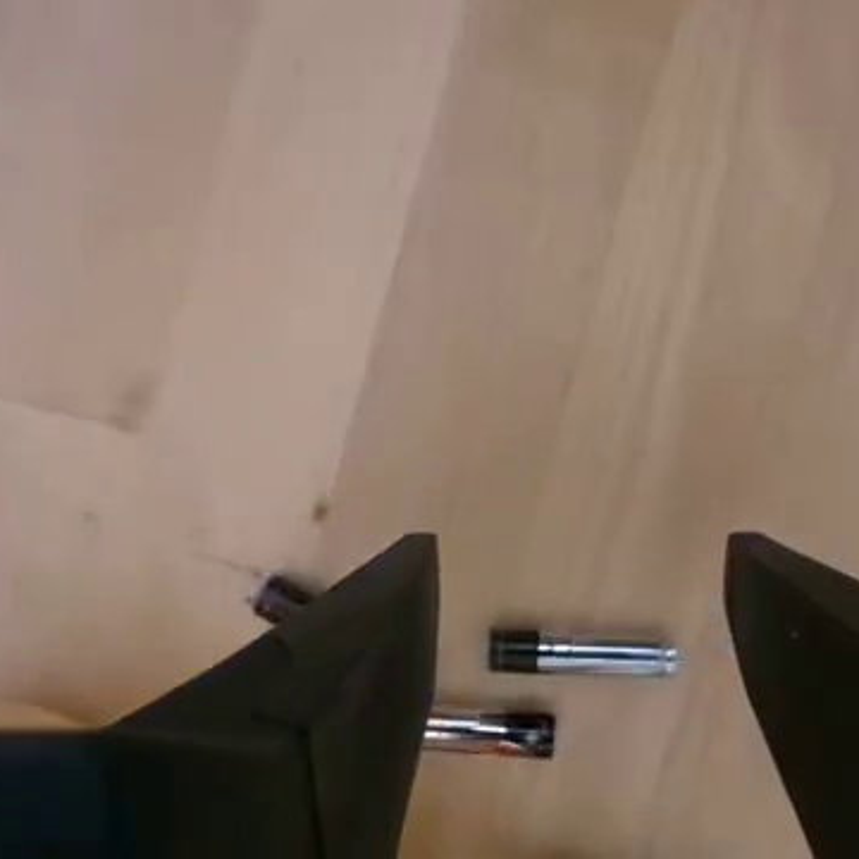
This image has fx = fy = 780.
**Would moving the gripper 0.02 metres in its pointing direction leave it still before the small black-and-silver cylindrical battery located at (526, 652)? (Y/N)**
Y

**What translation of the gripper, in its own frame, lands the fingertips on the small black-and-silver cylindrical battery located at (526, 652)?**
left by 0.010 metres / down by 0.049 metres / forward by 0.050 metres

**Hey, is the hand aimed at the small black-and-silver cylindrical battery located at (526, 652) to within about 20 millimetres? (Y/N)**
N

